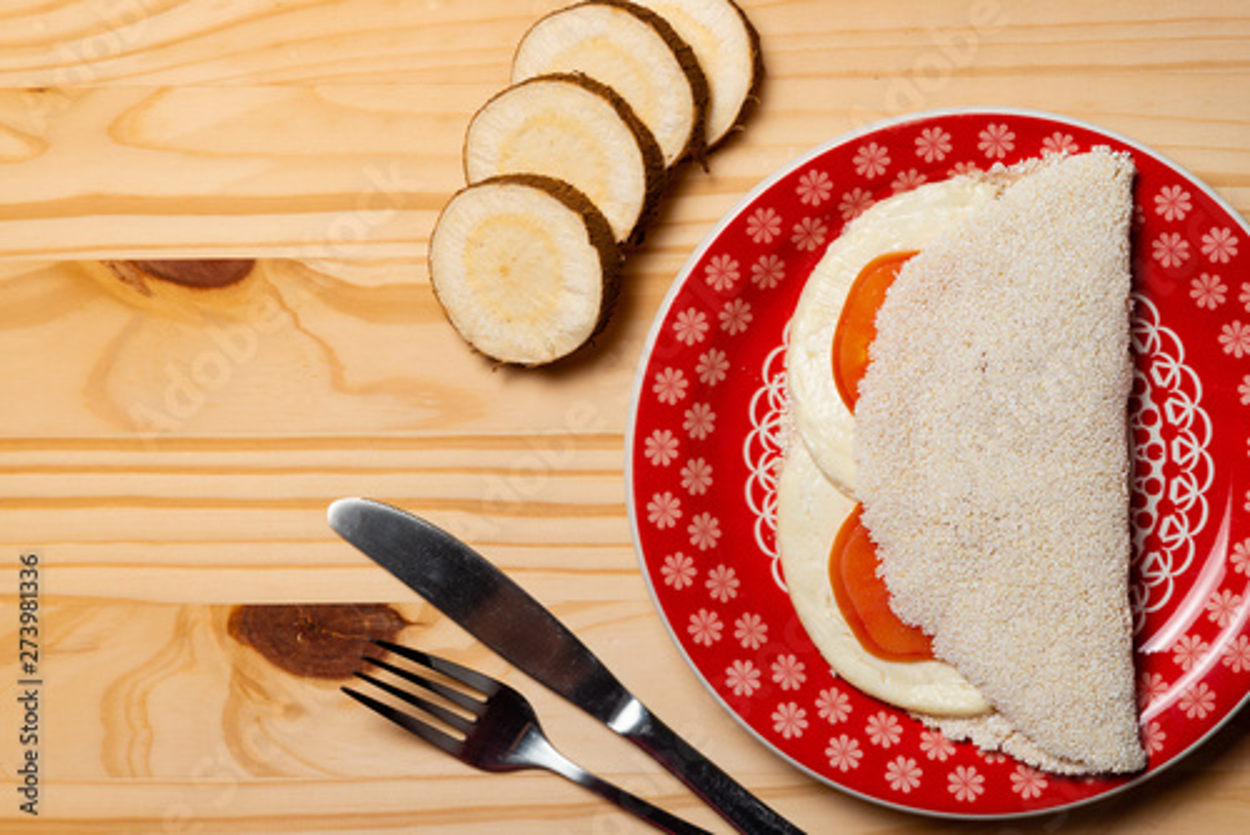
Prompt: Find the distance between point x=998, y=386 and the camera. (in centimetres)
Response: 44 cm

Prompt: How far is the melted mozzarella cheese located at x=831, y=298 from me, looking through this camera, in centimetres?
Response: 46 cm

Prompt: The cassava root slice located at x=571, y=146 — depth, in centimetres?
Response: 46 cm

Prompt: Work out how far the tomato slice located at x=861, y=323 is from the camera's viewpoint. (in centimetres)
Response: 45 cm

